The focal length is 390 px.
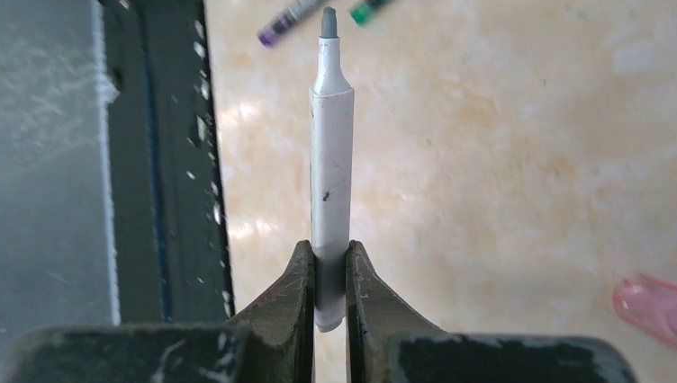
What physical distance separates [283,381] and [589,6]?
0.681 ft

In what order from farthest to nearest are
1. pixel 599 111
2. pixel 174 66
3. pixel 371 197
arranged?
pixel 174 66 → pixel 371 197 → pixel 599 111

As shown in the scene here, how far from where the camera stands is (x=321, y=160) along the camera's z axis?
0.350 feet

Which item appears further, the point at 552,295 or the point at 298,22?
the point at 298,22

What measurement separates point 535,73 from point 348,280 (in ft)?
0.481

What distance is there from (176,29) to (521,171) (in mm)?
276

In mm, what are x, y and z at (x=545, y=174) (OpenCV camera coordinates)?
(98, -8, 181)

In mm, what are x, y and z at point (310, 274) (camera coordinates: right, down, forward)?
(-8, 23, 108)

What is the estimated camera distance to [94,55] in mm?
355

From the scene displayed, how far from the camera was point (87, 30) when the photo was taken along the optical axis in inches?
14.27

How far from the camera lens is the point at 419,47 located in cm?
21.5

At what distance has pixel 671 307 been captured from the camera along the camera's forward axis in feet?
0.482

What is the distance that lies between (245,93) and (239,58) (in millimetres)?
27

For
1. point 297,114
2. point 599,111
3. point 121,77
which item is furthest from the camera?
point 121,77

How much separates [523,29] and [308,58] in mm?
126

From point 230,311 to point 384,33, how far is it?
206 millimetres

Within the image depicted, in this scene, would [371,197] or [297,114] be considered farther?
[297,114]

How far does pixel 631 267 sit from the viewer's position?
0.534 feet

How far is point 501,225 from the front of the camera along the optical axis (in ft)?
0.621

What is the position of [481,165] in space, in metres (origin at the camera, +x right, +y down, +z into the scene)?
(0.072, -0.013, 0.196)

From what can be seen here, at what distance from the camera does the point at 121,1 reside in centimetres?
33.9

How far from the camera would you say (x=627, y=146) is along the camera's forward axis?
0.166m

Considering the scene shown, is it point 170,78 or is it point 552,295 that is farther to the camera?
point 170,78
